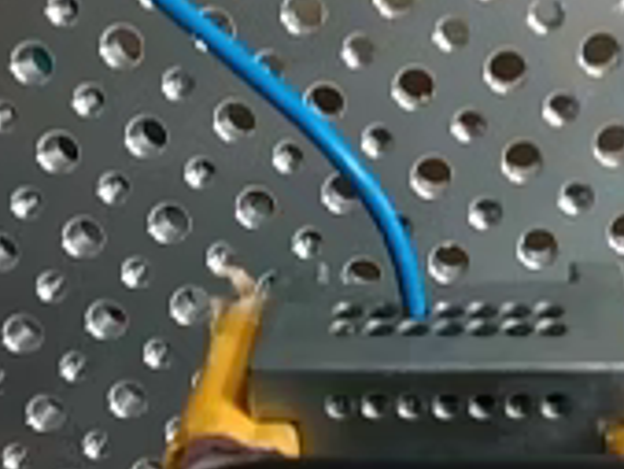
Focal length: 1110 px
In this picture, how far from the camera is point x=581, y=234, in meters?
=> 0.240 m from the camera.
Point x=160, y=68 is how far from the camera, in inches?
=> Approximately 9.6 in.
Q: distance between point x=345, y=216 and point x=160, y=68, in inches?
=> Roughly 2.0 in in a straight line.
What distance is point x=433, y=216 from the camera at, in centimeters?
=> 24.4 cm, roughly.
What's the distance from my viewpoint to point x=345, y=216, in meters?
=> Roughly 0.248 m from the viewpoint.
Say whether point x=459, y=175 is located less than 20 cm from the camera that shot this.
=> No.
